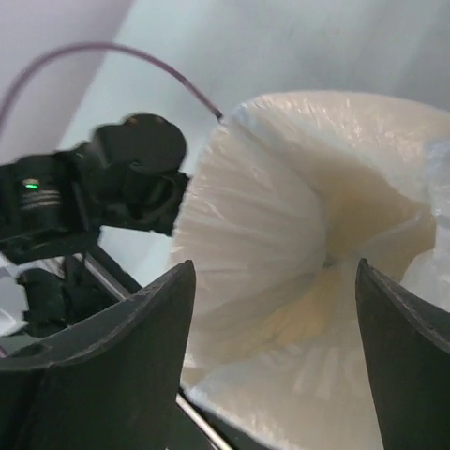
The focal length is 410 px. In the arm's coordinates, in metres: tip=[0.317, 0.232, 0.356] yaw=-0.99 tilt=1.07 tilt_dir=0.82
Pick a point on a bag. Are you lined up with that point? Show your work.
Bag: at (348, 149)
Where the gripper would land, going straight down: (398, 274)
Error right in the image ≈ 0.001 m
Error up in the image ≈ 0.081 m
Image right, in the arm's axes = (cos(yaw), sin(yaw)) = (cos(-0.99), sin(-0.99)) = (0.549, -0.836)
Image up, in the arm's axes = (-sin(yaw), cos(yaw)) = (0.836, 0.549)
Move = error right × image right + error up × image up = 0.001 × (0.549, -0.836) + 0.081 × (0.836, 0.549) = (0.068, 0.044) m
New position = tip + move = (0.317, 0.232) + (0.068, 0.044) = (0.385, 0.276) m
Length of the move = √(0.068² + 0.044²) = 0.081 m
Lined up (within 0.02 m)? 0.081 ≥ 0.02, so no
